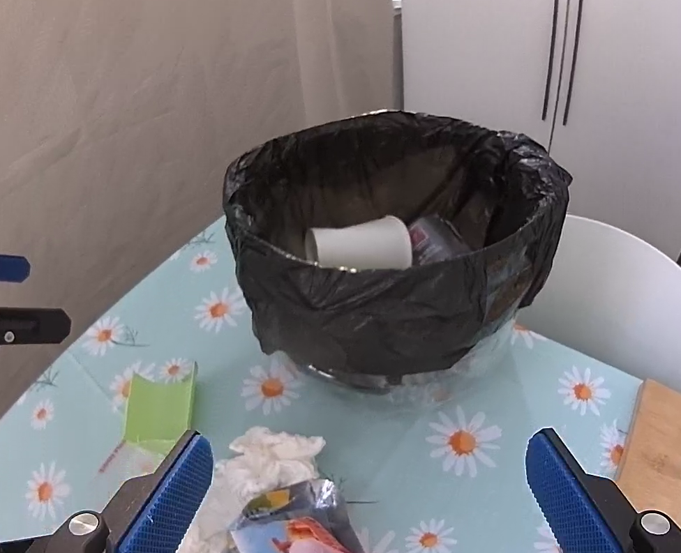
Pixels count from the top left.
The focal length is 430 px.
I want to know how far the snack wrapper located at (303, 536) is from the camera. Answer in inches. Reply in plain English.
The depth of the snack wrapper located at (303, 536) is 10.0 inches.
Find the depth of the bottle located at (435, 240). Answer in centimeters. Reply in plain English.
Along the camera's viewing axis, the bottle located at (435, 240) is 40.8 centimeters out.
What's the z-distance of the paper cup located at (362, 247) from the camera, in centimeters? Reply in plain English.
Looking through the camera, the paper cup located at (362, 247) is about 40.3 centimeters away.
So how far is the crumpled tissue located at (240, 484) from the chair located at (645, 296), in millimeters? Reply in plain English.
The vector from the crumpled tissue located at (240, 484) to the chair located at (645, 296) has a length of 453 millimeters.
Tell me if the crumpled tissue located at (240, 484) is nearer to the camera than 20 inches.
yes
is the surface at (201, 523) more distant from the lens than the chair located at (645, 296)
no
